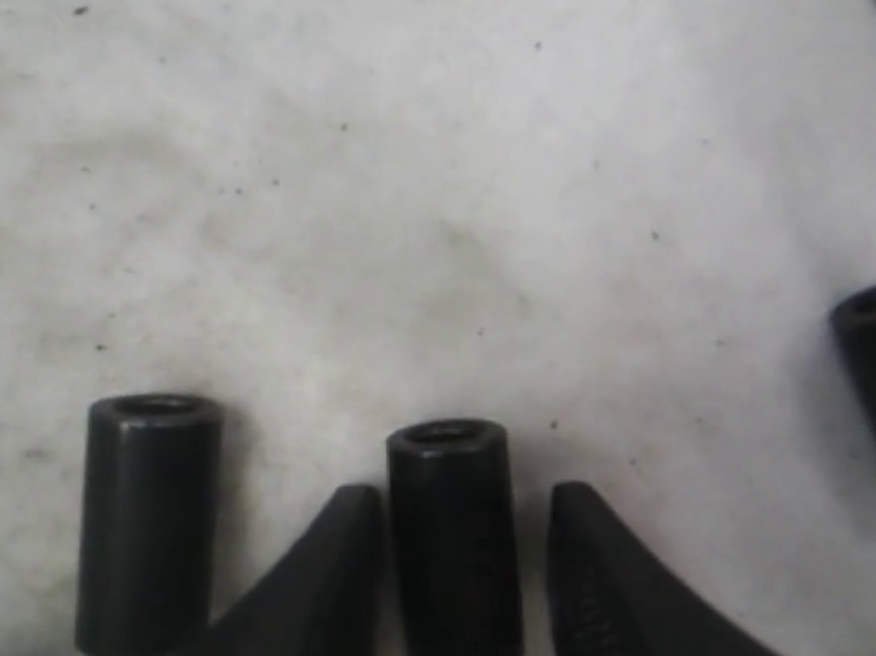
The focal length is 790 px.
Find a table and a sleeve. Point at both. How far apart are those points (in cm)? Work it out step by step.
Table: at (435, 164), depth ≈ 11.9 cm
Sleeve: at (453, 584), depth ≈ 10.5 cm
Difference across the image ≈ 5.8 cm
Depth difference = 11.9 - 10.5 = 1.4 cm
Distance = sqrt(difference across the image^2 + depth difference^2) = sqrt(5.8^2 + 1.4^2) = 6.0 cm
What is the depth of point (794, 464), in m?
0.127
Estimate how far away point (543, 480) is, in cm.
12.5
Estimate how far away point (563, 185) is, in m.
0.121
